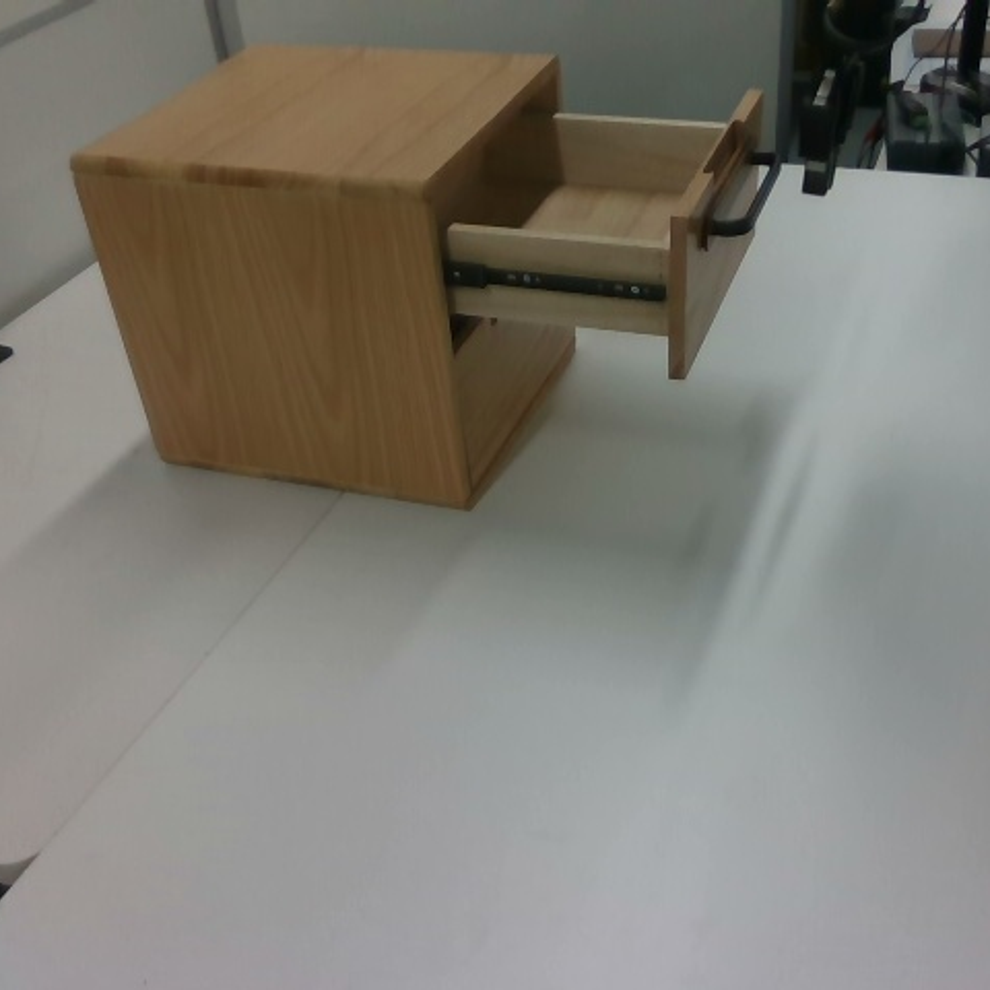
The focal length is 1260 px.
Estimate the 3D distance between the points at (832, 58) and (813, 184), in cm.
11.3
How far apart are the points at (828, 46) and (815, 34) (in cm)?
1.4
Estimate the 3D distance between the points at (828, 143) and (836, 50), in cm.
7.2
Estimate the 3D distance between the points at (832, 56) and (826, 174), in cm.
10.7
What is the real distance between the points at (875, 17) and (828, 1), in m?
0.040
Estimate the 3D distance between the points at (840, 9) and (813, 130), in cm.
9.4
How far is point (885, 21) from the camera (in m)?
0.998
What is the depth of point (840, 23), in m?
0.991
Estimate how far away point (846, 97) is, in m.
1.037
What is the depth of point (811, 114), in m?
1.015
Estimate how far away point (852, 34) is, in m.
0.993
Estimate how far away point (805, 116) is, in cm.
101.7
